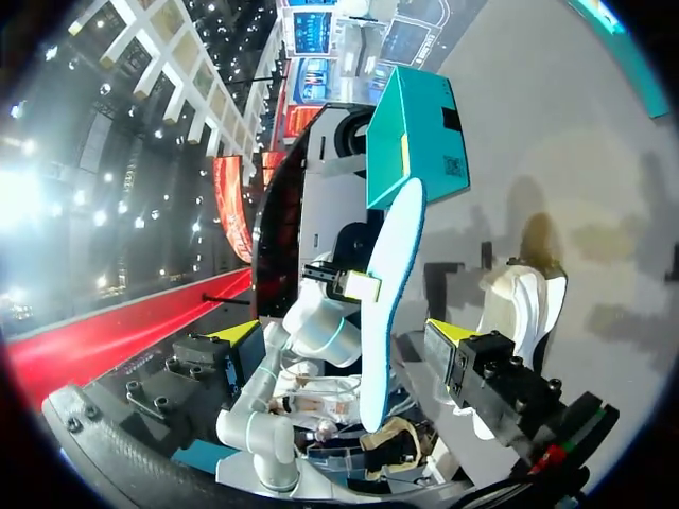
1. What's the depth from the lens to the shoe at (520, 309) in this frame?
It's roughly 0.18 m from the lens.
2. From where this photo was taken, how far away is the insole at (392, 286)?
0.18 m.
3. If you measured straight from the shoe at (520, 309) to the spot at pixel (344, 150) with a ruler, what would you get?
Around 2.81 m.
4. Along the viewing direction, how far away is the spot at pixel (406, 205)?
I'd say 0.20 m.
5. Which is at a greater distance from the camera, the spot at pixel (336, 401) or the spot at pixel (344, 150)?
Farther: the spot at pixel (344, 150)
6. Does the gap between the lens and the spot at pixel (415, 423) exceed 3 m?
No.
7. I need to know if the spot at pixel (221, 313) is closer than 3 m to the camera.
No.
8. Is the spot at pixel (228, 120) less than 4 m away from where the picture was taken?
No.
